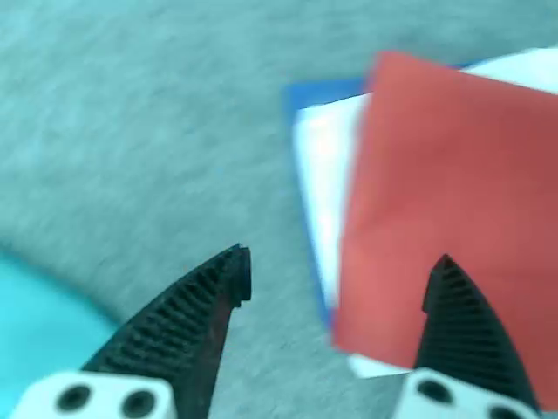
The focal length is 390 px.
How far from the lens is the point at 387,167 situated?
183mm

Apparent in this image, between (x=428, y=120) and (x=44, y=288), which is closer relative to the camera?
(x=428, y=120)

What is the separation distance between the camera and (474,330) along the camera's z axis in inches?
3.71

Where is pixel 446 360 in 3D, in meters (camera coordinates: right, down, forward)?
(0.037, 0.034, 0.086)

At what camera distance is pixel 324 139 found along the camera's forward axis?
0.202 m

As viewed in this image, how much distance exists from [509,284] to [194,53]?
0.652 ft

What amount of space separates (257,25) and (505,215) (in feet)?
0.518

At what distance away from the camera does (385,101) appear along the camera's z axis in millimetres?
180

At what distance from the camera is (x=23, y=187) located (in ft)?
0.763

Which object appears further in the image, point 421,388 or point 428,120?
point 428,120

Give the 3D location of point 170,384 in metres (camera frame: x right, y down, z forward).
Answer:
(-0.021, 0.036, 0.079)

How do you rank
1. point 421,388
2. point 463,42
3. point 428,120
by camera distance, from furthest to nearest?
point 463,42, point 428,120, point 421,388

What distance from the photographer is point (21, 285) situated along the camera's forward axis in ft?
0.756

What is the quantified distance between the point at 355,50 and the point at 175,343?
0.185 metres

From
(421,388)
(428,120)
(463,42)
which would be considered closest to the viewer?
(421,388)

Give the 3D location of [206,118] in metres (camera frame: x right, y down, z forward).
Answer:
(-0.039, -0.049, 0.225)

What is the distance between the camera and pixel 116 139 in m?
0.227

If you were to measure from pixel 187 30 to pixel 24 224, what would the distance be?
14.9 centimetres

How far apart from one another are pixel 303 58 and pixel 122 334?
0.579 feet

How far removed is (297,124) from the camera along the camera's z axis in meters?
0.223

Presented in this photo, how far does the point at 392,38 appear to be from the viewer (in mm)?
217

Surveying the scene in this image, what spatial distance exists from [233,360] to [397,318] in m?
0.113

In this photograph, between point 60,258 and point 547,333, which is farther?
point 60,258
